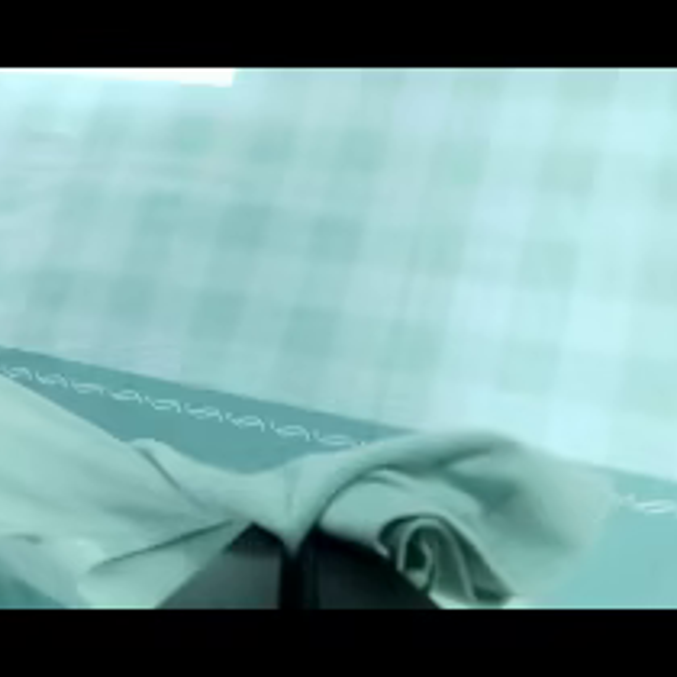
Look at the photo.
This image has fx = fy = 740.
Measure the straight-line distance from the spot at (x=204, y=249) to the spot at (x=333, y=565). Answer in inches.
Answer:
I'd say 19.6 inches.
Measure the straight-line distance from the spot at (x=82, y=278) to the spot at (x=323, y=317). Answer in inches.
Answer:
I'd say 8.7 inches.
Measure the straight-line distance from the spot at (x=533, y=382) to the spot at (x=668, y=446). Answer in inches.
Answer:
I'd say 3.7 inches.
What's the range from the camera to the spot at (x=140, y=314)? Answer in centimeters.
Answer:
I'd say 60.8 centimeters.
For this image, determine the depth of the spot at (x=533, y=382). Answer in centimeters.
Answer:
Roughly 52.8 centimeters from the viewpoint.
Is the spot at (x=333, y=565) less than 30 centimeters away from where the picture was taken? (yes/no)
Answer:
Yes.
